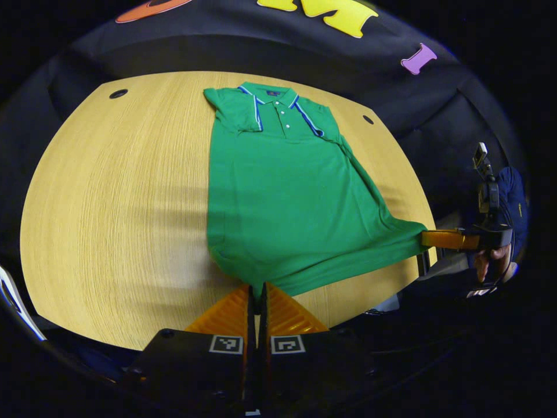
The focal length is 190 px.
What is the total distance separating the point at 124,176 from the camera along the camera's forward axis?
198mm

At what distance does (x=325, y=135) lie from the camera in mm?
383

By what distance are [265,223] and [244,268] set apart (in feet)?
0.25

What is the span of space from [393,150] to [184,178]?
0.64 meters

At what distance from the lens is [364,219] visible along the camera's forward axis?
309 mm

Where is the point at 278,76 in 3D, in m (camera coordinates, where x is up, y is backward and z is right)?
(0.517, -0.484, 0.016)

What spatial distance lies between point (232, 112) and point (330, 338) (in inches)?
16.03

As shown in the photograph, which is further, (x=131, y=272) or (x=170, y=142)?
(x=170, y=142)

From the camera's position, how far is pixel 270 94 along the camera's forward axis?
0.41m

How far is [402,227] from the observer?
301 mm

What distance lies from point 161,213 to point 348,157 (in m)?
0.38

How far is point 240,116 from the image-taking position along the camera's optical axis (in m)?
0.33

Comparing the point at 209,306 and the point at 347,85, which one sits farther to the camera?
the point at 347,85

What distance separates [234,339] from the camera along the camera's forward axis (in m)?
0.06

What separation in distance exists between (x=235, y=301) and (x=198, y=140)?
0.917ft

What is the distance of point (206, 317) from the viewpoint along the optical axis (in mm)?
85

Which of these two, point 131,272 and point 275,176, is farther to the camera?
point 275,176

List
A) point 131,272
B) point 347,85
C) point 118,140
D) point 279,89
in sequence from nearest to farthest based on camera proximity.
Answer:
1. point 131,272
2. point 118,140
3. point 279,89
4. point 347,85

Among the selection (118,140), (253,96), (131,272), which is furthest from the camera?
(253,96)

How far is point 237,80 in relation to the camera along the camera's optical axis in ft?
1.35

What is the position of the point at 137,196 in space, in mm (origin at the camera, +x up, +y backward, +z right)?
(20, -197, -188)

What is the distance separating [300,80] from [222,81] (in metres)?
0.29

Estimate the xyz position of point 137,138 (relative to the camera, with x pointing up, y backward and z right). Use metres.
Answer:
(0.142, -0.230, -0.240)
